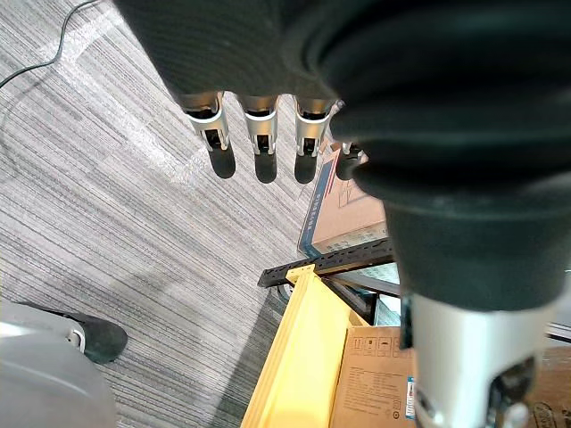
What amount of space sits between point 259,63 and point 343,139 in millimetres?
32

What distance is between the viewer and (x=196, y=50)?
0.07 metres

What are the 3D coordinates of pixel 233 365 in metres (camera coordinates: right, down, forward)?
(-0.132, 0.326, 0.606)

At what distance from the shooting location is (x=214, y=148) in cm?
15.6

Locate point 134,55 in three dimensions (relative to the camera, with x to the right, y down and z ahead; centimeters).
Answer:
(-40.4, -42.9, 68.2)

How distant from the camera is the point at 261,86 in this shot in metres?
0.08

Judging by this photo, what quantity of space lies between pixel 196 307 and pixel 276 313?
8.80 inches

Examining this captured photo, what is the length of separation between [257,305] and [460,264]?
0.69 meters

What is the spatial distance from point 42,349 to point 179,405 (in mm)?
427

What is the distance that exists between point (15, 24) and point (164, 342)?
72.0 centimetres

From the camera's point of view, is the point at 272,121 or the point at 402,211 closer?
the point at 402,211

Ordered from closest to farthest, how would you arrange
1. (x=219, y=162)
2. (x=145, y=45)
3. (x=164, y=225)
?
(x=145, y=45)
(x=219, y=162)
(x=164, y=225)

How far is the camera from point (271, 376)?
47.0 centimetres

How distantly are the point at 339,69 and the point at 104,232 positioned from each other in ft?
1.96

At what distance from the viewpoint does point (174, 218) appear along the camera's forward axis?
2.020 feet

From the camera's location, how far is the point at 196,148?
2.349 ft

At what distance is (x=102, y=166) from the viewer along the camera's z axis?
553 millimetres

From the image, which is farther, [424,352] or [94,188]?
[94,188]

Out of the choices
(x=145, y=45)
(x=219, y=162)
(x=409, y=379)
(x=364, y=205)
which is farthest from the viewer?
(x=364, y=205)

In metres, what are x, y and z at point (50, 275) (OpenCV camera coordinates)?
(-0.411, 0.090, 0.452)

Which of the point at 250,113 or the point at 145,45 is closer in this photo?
the point at 145,45

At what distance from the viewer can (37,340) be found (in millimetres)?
191

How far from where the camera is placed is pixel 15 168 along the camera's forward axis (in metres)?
0.46
